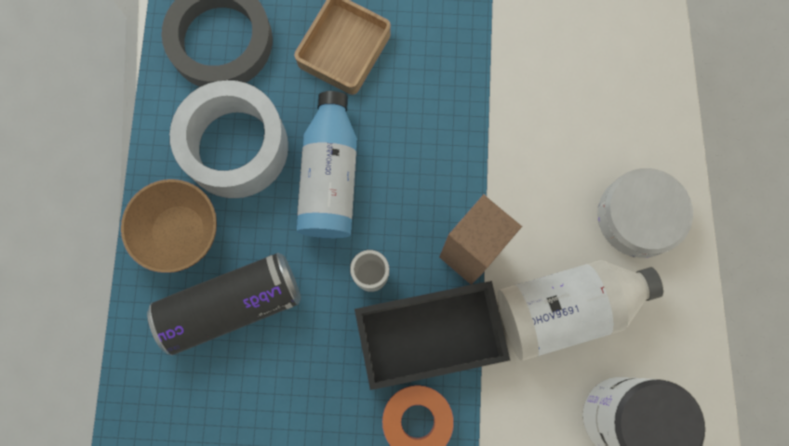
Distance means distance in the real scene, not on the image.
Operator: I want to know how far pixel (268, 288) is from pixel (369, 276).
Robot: 10 centimeters.
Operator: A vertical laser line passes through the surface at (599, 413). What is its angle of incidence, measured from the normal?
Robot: 90°.
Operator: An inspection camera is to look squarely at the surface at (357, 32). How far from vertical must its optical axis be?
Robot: 0°.
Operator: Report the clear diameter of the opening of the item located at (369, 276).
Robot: 3 centimeters.
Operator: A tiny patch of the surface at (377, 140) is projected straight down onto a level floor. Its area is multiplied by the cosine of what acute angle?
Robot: 0°.
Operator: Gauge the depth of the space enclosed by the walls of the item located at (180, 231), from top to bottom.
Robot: 3 centimeters.
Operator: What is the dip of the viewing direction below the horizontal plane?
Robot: 79°.
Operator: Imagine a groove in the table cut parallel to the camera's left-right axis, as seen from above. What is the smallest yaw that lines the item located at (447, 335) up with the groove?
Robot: 12°.
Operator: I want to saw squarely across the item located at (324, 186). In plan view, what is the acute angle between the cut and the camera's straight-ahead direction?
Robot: 87°.
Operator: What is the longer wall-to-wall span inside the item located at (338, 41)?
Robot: 8 centimeters.
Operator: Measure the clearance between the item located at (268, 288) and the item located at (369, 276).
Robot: 5 centimeters.
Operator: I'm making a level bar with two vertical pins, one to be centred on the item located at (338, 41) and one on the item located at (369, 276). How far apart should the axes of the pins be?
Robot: 24 centimeters.
